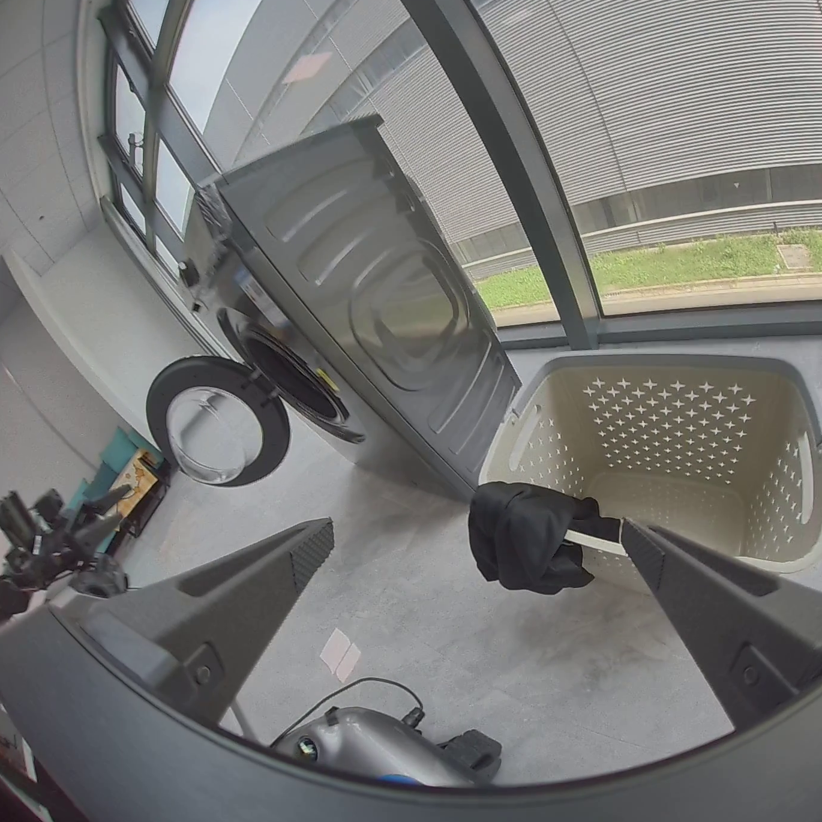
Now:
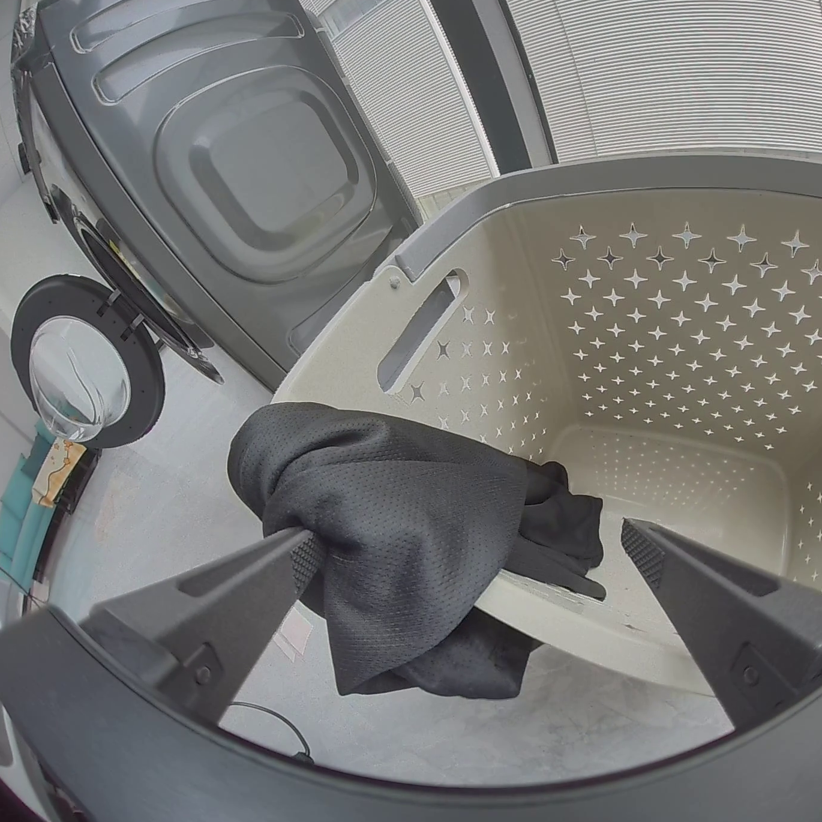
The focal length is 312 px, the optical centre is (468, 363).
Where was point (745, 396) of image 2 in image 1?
[702, 454]
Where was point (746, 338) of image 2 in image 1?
[692, 426]
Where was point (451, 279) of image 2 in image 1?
[533, 409]
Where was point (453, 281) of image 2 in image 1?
[534, 409]
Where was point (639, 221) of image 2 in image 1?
[626, 378]
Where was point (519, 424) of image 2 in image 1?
[567, 476]
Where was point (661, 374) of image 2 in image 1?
[650, 443]
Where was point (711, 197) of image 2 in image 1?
[661, 370]
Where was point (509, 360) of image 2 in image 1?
[561, 442]
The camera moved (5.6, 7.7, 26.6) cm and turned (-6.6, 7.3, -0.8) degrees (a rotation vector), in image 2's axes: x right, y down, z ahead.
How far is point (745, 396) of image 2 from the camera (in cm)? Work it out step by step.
Match in image 1: (702, 454)
Lens distortion: too large to triangulate
Estimated depth: about 25.4 cm
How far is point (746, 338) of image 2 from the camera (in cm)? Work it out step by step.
Match in image 1: (692, 426)
Lens distortion: too large to triangulate
Estimated depth: about 21.4 cm
